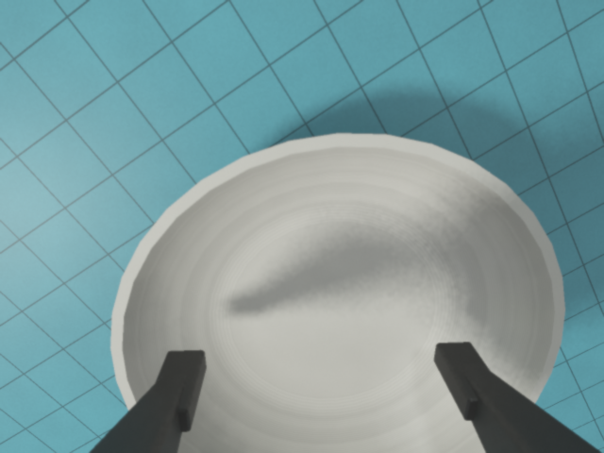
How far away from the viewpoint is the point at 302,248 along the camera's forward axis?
12.3cm

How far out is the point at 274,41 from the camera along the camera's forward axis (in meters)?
0.105

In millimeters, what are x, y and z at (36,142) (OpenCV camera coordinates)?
(-75, -24, 111)

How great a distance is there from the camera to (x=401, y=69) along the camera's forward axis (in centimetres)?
11.0

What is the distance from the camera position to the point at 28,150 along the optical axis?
0.112 metres

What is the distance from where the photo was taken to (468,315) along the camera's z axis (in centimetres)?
13.1

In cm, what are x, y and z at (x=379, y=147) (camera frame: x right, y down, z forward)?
(1.8, -1.8, 9.1)

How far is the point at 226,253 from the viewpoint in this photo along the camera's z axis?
0.119 meters

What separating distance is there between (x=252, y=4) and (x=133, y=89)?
3.9 centimetres

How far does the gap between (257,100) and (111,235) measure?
2.42 inches

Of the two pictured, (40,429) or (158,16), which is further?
(40,429)

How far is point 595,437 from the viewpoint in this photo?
16.7 cm

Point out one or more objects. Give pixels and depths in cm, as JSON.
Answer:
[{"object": "bowl", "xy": [339, 296], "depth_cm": 13.0}]

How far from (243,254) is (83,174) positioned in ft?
0.171

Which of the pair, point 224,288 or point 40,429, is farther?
point 40,429

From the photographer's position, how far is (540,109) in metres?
0.116

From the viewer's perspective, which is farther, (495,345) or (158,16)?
(495,345)

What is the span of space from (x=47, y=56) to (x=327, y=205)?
8.5 cm
